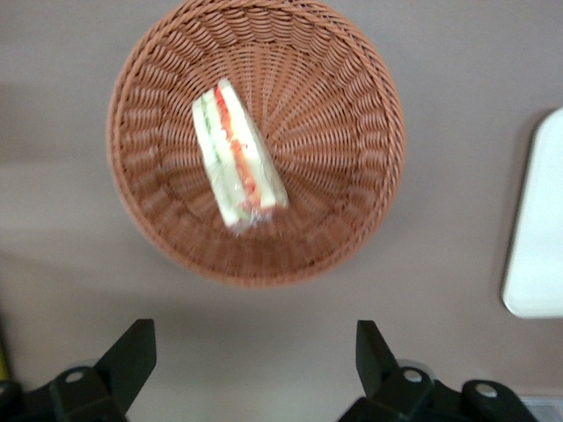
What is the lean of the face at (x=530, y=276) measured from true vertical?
90 deg
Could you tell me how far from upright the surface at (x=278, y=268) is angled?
34 deg
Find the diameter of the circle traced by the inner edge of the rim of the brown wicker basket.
275 mm
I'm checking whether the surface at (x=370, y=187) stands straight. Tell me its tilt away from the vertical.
27 deg
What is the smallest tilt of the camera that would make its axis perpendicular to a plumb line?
73 deg
